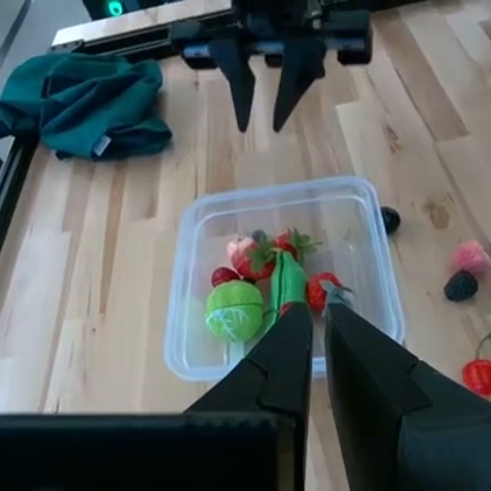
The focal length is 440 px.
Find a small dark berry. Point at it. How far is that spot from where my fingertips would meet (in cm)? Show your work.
Where the fingertips would meet: pixel (325, 326), depth ≈ 11.0 cm
Small dark berry: pixel (461, 288), depth ≈ 35.8 cm
Forward = object depth - fingertip depth = 35.8 - 11.0 = 24.8 cm
Right of the fingertips ≈ 13.4 cm
Down from the fingertips ≈ 1.3 cm
Total distance = sqrt(forward^2 + right^2 + down^2) = sqrt(24.8^2 + 13.4^2 + 1.3^2) = 28.2 cm
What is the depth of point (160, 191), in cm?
49.3
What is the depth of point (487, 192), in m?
0.42
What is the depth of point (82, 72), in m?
0.59
